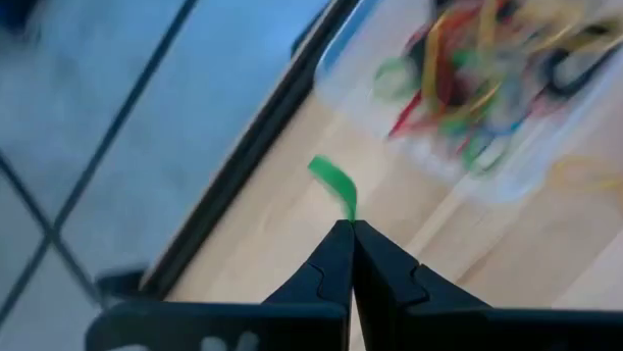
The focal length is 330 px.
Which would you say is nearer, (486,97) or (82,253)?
(486,97)

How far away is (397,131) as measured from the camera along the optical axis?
25.8 centimetres

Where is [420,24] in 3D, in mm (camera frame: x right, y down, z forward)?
(87, -120, 263)

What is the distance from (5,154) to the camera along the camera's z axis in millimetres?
1215

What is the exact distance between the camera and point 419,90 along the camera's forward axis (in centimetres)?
25.5

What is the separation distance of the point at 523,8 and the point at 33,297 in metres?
1.527

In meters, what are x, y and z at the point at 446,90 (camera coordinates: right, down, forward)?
(0.099, -0.063, 0.244)

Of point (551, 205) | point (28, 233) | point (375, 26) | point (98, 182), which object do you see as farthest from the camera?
point (28, 233)

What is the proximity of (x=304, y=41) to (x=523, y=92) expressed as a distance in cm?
17.6

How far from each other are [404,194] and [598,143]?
12.7 centimetres

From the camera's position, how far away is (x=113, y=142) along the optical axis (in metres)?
1.015

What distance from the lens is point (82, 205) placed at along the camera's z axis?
1031mm

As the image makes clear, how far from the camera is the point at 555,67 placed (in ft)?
0.736

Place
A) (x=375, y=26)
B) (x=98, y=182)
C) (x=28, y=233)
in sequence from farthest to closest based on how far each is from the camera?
1. (x=28, y=233)
2. (x=98, y=182)
3. (x=375, y=26)

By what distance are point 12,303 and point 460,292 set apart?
1612mm

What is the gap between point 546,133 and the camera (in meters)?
0.224

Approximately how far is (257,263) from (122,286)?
0.448 feet

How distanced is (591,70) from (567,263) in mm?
128

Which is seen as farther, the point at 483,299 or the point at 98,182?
the point at 98,182

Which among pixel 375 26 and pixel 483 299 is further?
pixel 375 26

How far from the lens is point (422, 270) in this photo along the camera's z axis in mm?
70

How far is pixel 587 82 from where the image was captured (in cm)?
21.9

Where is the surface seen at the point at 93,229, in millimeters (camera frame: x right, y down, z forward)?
(-672, 165, 1004)
